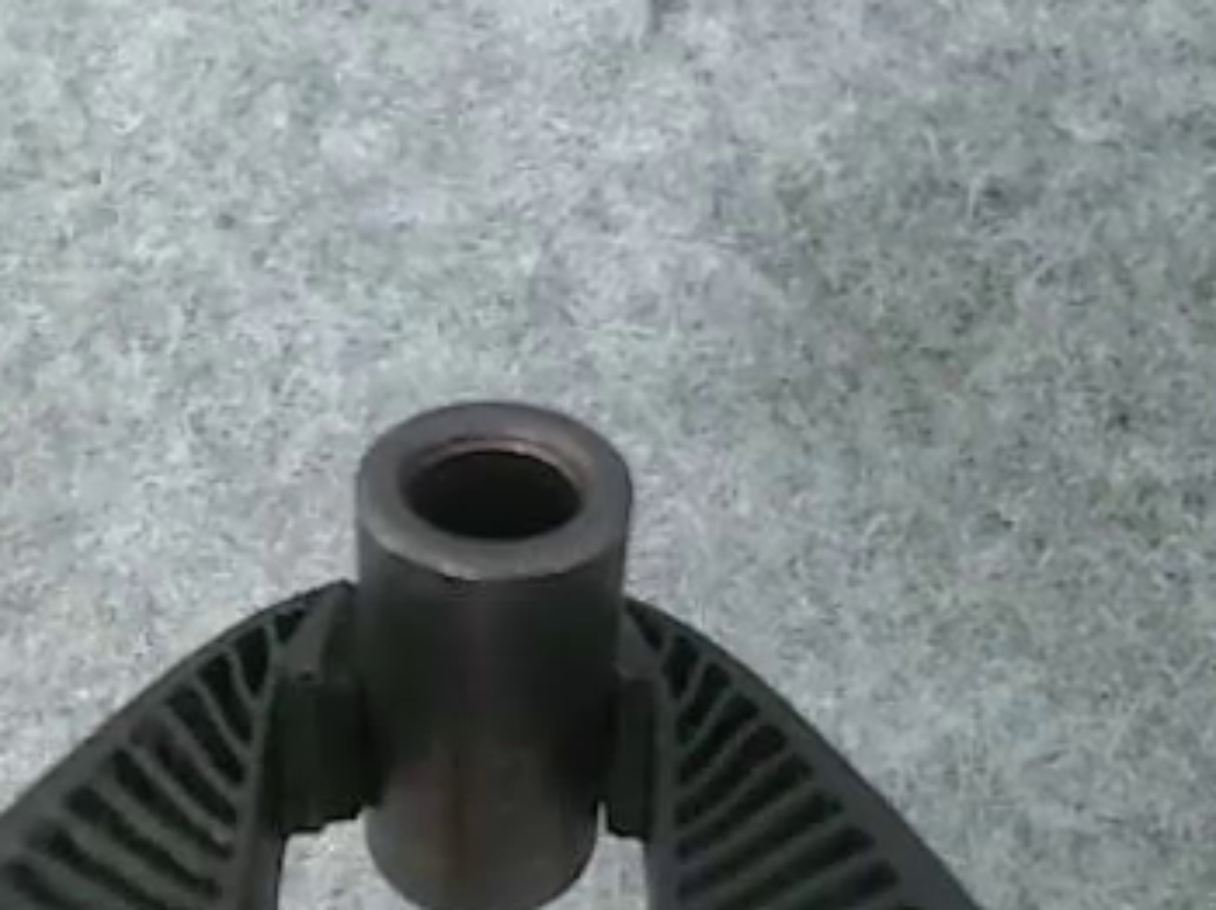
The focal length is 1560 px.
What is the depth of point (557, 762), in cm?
12.0
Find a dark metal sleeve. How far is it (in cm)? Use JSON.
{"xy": [491, 651], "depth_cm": 11.1}
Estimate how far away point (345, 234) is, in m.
0.224
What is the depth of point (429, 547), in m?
0.109
